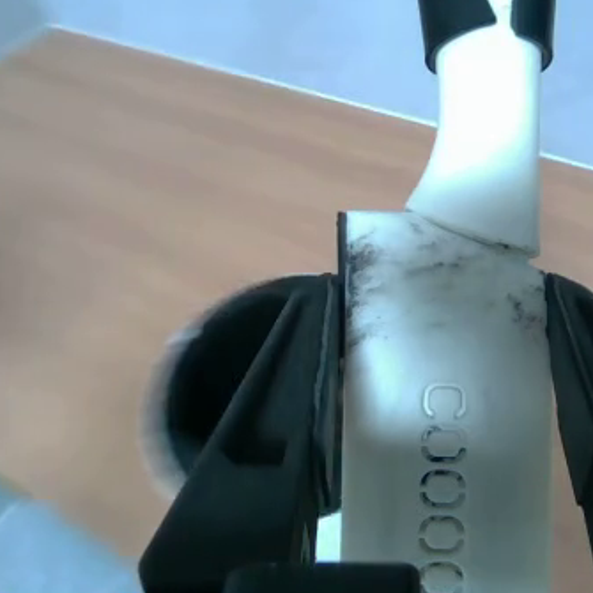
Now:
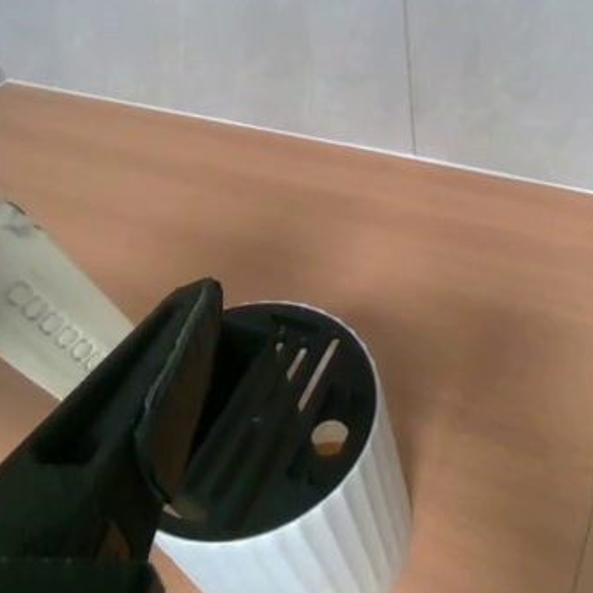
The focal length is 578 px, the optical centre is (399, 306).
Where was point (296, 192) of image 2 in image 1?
[340, 160]
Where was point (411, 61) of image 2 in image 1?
hidden
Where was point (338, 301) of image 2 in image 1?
hidden
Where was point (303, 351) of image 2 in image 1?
moved
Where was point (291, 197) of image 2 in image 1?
[335, 165]
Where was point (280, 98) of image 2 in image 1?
[331, 61]
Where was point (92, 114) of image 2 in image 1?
[136, 65]
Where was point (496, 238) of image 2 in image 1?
[546, 224]
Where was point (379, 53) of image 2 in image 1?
hidden
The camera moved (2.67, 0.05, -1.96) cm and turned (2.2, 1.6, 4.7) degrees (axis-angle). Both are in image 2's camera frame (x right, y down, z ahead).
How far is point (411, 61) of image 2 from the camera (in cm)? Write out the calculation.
Same point in image 1: hidden, so can't triangulate
Depth ≈ 67.1 cm
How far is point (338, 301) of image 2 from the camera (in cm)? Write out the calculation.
Same point in image 1: hidden, so can't triangulate
Depth ≈ 63.8 cm
